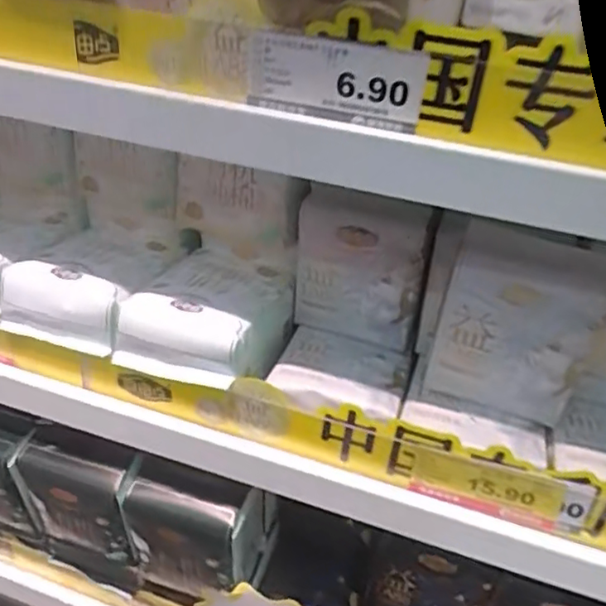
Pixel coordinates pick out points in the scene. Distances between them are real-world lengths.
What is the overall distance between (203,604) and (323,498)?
19.1 centimetres

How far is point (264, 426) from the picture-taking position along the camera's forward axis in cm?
41.3

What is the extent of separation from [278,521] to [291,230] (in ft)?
0.98

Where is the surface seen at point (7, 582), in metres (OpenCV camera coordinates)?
(-0.287, 0.272, 0.588)

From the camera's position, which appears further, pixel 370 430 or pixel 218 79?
pixel 370 430

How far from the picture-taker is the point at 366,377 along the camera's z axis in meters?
0.42

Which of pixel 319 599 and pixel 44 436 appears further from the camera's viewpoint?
pixel 319 599

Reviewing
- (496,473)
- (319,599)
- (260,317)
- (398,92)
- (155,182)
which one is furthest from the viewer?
(319,599)

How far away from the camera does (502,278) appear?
36.2 centimetres

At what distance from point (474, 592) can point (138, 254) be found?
37.4cm

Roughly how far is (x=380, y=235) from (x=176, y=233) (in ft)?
0.56

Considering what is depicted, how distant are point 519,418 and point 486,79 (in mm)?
224

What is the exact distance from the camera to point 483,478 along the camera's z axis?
0.38 meters

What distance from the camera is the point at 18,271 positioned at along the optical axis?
43.8 cm

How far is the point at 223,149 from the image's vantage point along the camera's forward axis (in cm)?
30.1

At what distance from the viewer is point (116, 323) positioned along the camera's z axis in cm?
41.8

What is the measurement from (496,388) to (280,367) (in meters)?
0.14

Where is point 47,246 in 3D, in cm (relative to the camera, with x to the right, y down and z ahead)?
(-20.2, -4.5, 47.9)

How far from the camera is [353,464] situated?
1.316 feet

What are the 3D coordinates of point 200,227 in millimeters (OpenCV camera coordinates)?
(-80, -59, 471)

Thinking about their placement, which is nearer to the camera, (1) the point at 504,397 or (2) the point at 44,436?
(1) the point at 504,397

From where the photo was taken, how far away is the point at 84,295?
0.42 meters

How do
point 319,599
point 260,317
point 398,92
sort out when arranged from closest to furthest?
point 398,92
point 260,317
point 319,599
